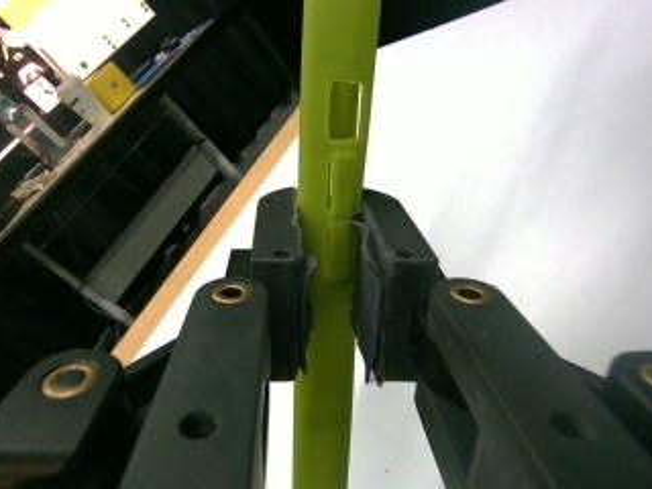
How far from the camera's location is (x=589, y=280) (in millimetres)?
226

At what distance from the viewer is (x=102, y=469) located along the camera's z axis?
0.056 metres

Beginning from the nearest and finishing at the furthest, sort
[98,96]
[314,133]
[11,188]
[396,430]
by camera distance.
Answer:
[314,133] → [396,430] → [98,96] → [11,188]

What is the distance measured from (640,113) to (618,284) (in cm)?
12.6

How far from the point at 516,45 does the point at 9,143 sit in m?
1.539

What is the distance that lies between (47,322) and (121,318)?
14.24 inches

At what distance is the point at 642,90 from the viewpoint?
28.9 centimetres

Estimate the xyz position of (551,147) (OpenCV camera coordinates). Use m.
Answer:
(0.147, -0.064, 0.300)

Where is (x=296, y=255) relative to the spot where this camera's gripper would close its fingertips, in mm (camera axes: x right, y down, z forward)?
(-8, 0, -27)

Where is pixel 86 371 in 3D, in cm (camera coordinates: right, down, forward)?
(-3.4, 1.8, 6.1)

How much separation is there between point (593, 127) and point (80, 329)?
1.945 m

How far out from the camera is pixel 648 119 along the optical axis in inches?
10.68

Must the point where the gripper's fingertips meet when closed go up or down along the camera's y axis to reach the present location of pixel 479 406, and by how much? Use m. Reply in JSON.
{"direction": "down", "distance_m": 0.020}

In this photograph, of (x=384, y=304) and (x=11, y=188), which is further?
(x=11, y=188)

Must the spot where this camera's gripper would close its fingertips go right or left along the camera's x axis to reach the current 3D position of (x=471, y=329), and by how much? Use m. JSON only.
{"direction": "right", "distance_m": 0.020}

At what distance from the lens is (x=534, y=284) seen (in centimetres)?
24.1

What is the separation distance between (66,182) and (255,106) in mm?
1620

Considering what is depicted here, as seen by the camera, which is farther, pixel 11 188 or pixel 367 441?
pixel 11 188

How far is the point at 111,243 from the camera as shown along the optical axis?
1822 mm

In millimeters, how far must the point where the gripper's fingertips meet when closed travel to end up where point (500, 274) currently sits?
175

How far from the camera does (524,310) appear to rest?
23.4 centimetres

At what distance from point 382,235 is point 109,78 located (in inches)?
54.55

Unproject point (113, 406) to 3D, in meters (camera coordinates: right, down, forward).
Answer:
(-0.029, 0.022, 0.059)

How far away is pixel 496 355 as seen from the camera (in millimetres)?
64

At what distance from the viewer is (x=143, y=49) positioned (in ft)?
5.543

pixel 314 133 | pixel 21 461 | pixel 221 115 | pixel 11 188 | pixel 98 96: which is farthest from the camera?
pixel 221 115

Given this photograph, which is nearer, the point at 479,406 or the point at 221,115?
the point at 479,406
